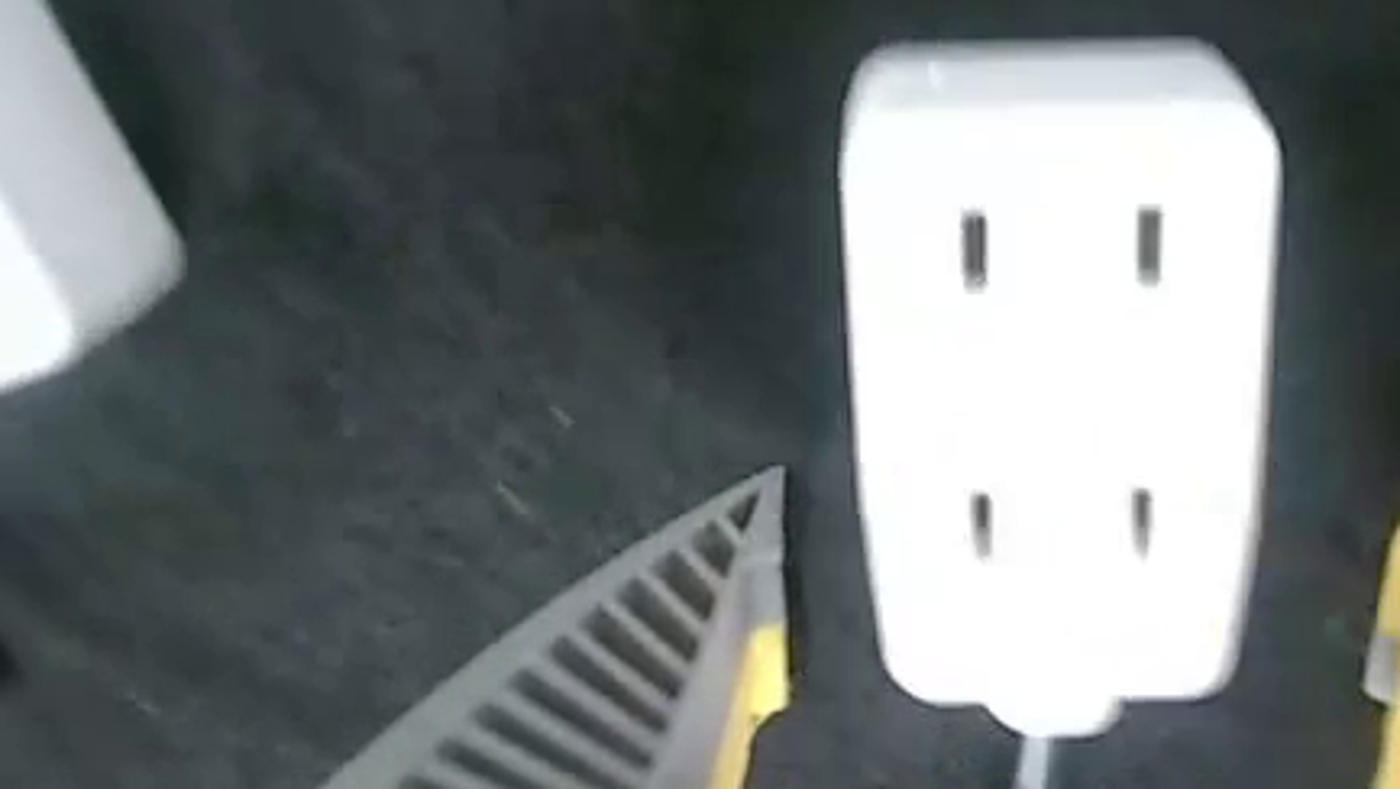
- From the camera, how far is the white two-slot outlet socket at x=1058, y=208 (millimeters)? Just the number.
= 101
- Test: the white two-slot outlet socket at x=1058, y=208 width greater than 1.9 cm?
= Yep.
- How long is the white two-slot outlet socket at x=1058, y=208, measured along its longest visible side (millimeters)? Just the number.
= 55
